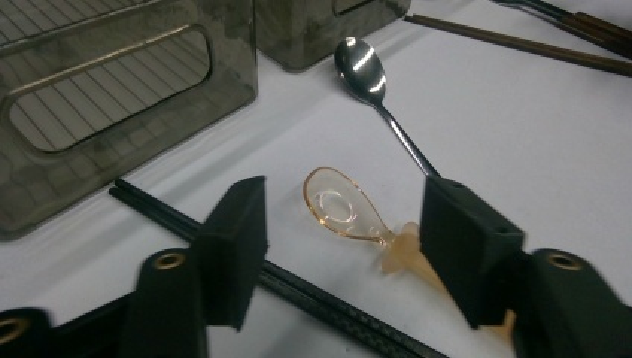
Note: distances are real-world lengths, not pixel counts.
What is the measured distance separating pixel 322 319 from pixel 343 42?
173 millimetres

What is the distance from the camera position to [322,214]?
164mm

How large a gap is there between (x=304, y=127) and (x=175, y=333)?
0.161 metres

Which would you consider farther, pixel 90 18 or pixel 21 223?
pixel 21 223

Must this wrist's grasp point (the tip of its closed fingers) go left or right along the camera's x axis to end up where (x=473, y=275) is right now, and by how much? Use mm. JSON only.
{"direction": "right", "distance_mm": 25}

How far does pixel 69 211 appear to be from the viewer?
0.496 feet

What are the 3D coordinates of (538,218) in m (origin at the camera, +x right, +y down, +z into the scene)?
(0.123, 0.022, 0.176)

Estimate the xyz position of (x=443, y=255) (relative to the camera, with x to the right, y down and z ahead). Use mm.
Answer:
(34, 21, 86)

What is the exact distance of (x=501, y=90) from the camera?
243mm

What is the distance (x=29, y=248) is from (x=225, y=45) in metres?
0.128

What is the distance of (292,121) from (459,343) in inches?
5.69

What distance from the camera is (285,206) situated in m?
0.164

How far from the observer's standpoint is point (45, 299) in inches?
5.05

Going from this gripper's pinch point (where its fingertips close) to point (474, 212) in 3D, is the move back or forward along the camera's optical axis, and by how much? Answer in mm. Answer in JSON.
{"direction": "back", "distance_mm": 37}

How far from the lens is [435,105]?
224 millimetres

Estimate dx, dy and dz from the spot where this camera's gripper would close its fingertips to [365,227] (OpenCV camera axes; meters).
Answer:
(0.015, 0.018, 0.049)

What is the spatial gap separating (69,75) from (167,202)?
0.067 meters

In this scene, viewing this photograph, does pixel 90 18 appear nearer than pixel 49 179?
Yes

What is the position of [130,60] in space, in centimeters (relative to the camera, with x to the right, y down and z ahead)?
(-12.5, -8.0, 21.8)

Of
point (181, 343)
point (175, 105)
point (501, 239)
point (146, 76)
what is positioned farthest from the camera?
point (146, 76)

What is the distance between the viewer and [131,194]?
0.522ft

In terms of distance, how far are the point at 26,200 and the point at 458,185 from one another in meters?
0.165

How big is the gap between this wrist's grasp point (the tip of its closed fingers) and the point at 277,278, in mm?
54

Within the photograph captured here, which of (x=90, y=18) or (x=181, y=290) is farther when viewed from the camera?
(x=90, y=18)

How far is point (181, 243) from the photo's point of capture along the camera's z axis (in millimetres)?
147

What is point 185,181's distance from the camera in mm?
168

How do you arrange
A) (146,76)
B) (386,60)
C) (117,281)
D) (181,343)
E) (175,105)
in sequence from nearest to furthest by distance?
(181,343) < (117,281) < (175,105) < (146,76) < (386,60)
